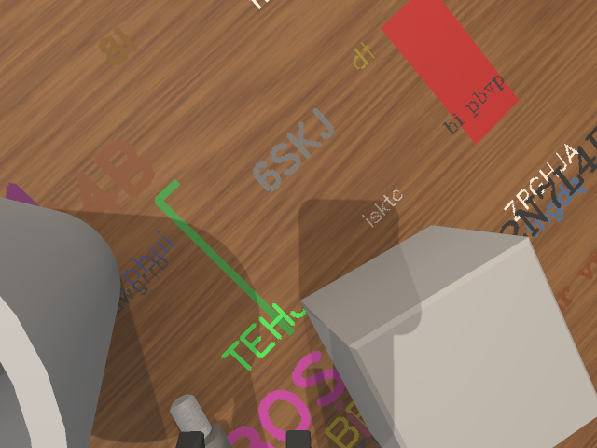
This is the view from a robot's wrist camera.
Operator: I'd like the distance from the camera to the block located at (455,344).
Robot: Its depth is about 11.8 cm.
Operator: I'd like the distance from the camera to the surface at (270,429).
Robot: Its depth is about 16.4 cm.
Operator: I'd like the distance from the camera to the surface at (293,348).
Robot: Its depth is about 16.4 cm.
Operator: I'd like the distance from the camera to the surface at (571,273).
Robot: Its depth is about 18.6 cm.
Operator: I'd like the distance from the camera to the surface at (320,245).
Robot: Its depth is about 16.4 cm.
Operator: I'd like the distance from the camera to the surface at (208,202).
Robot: Its depth is about 15.5 cm.
